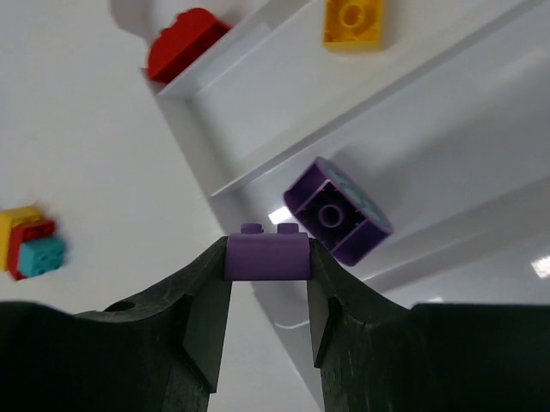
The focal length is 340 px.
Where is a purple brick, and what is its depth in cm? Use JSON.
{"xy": [323, 199], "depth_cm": 19.1}
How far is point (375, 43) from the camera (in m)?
0.187
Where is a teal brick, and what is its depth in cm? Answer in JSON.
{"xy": [40, 255], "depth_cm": 32.5}
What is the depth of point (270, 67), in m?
0.231
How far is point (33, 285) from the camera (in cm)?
37.8
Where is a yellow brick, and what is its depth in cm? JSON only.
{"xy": [12, 218], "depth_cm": 32.6}
